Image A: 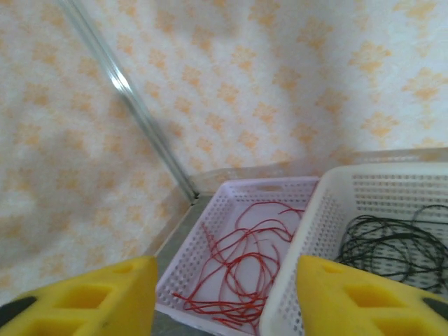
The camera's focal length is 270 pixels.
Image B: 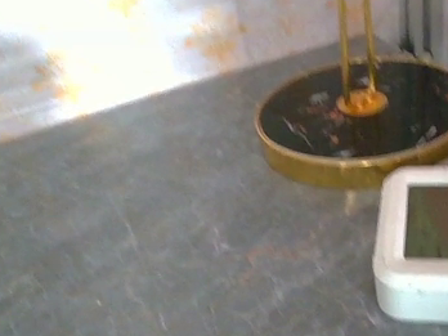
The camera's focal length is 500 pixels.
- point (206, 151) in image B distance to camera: 39 centimetres
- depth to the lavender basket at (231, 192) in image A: 71 centimetres
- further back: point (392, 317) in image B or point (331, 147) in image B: point (331, 147) in image B
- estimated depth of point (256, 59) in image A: 53 centimetres
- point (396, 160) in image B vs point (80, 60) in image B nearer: point (396, 160) in image B
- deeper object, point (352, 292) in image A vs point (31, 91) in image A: point (31, 91) in image A
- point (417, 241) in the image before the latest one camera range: 44 centimetres
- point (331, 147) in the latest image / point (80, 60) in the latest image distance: 27 centimetres
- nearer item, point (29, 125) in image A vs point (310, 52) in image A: point (310, 52) in image A
